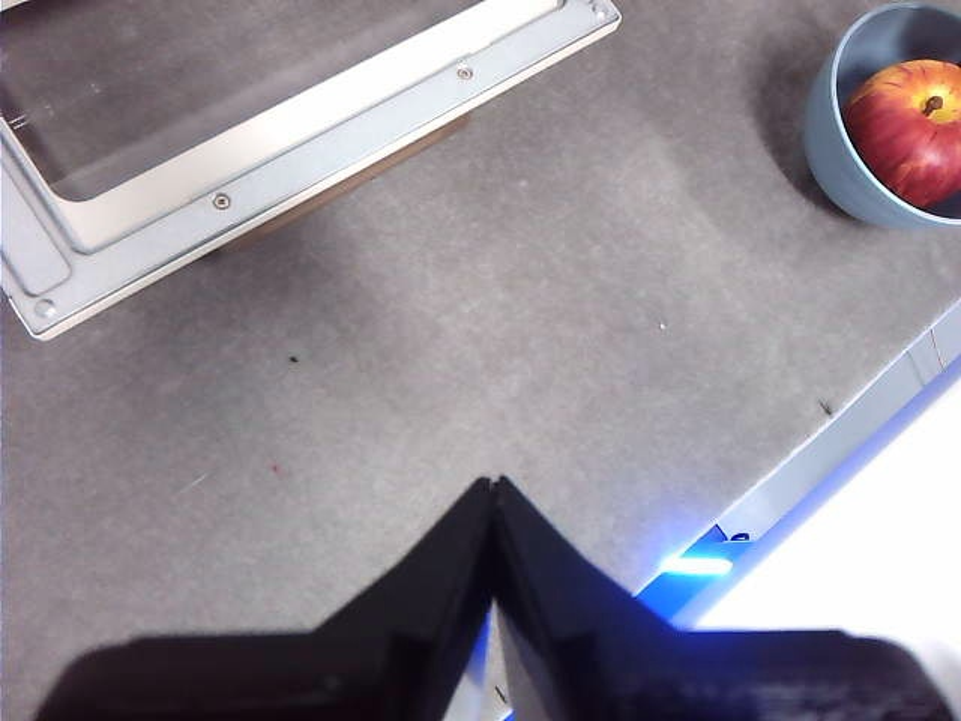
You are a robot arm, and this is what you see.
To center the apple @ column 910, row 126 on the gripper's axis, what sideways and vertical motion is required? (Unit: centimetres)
Shift 21.2 centimetres to the right and 6.1 centimetres up.

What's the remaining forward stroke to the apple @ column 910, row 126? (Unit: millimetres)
The apple @ column 910, row 126: 263 millimetres.

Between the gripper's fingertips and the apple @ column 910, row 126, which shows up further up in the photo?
In the photo, the apple @ column 910, row 126 appears further up.

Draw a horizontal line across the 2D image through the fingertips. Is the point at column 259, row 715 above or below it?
The point at column 259, row 715 appears below the fingertips in the 2D image.

